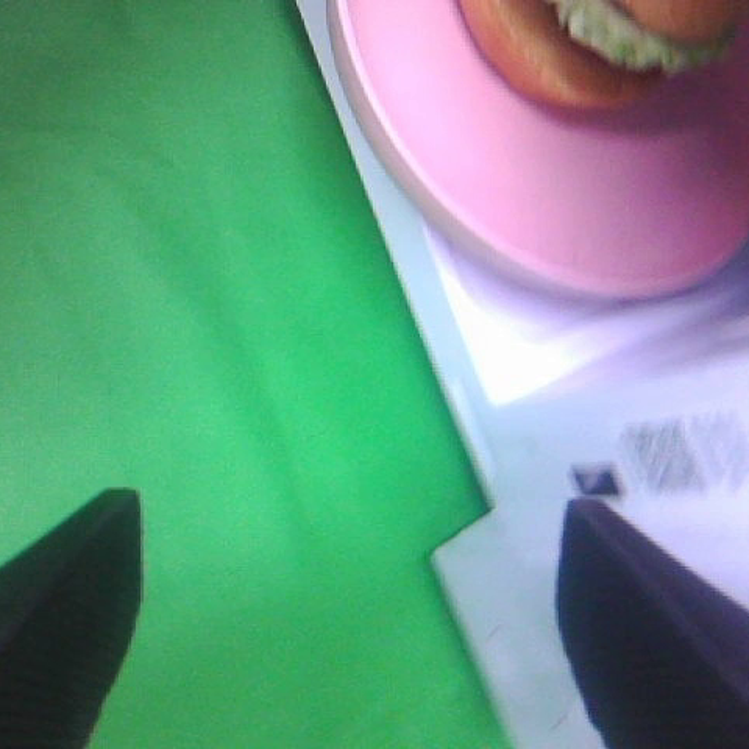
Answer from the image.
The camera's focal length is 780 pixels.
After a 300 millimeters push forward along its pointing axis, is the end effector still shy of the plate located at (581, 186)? no
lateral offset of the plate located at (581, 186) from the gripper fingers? 9.0 centimeters to the right
